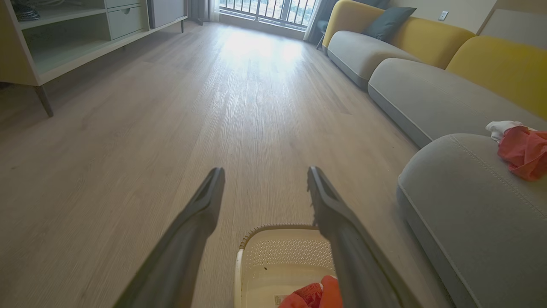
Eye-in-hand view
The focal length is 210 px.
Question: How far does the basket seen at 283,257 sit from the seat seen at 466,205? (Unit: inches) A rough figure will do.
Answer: 19

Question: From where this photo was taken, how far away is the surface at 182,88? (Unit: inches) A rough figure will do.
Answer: 49

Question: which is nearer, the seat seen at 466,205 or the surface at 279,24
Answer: seat seen at 466,205

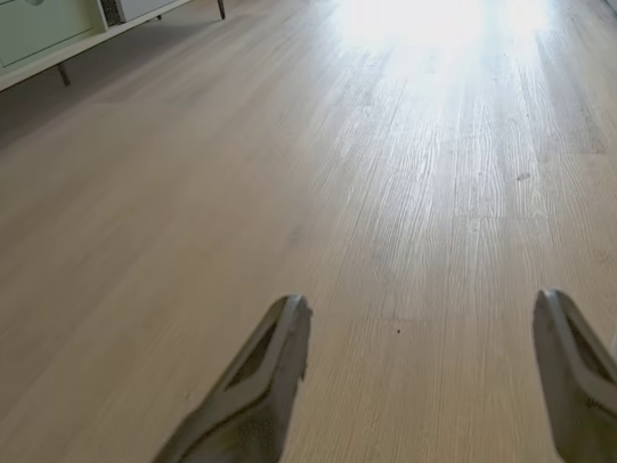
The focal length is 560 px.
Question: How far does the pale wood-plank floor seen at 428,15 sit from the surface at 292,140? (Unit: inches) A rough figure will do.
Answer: 54

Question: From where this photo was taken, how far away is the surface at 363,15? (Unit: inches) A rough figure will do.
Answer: 101

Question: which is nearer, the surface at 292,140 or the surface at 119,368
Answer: surface at 119,368

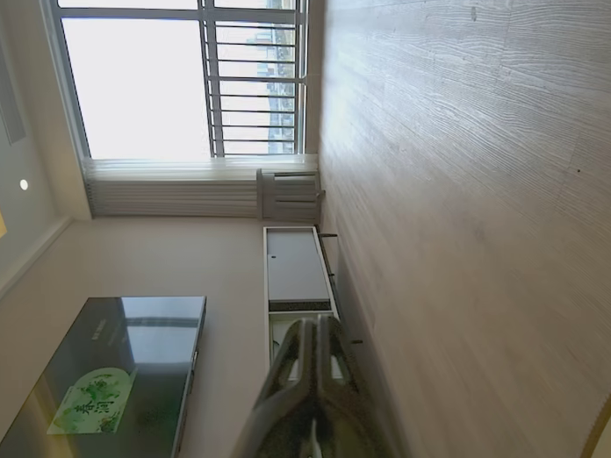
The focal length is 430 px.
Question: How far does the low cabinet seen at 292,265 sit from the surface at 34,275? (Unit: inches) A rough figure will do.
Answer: 81

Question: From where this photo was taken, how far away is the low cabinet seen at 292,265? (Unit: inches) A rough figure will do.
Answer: 95

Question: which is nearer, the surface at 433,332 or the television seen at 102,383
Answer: surface at 433,332

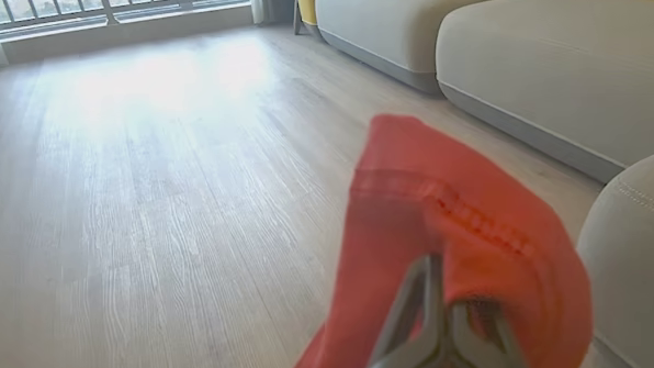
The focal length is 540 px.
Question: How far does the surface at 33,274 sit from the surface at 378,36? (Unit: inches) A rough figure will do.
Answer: 55

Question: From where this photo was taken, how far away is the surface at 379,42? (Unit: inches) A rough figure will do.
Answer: 85

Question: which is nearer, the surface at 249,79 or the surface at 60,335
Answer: surface at 60,335

